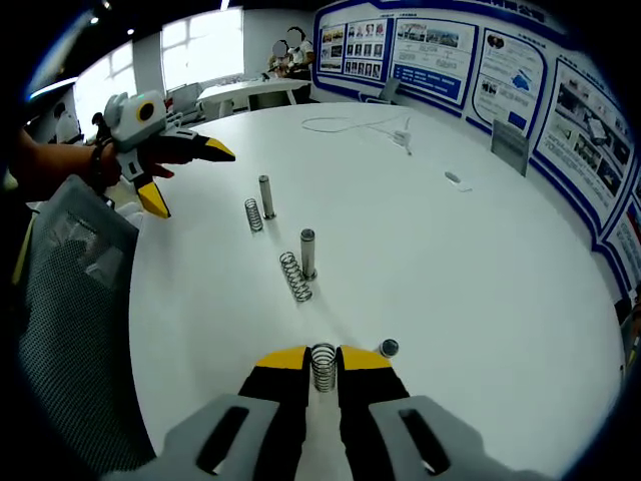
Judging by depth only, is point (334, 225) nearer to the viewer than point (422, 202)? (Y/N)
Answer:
Y
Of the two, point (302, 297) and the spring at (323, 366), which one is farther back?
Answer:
Point (302, 297)
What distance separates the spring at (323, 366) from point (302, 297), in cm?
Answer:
8.2 cm
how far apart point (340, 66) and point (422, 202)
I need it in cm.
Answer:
389.7 cm
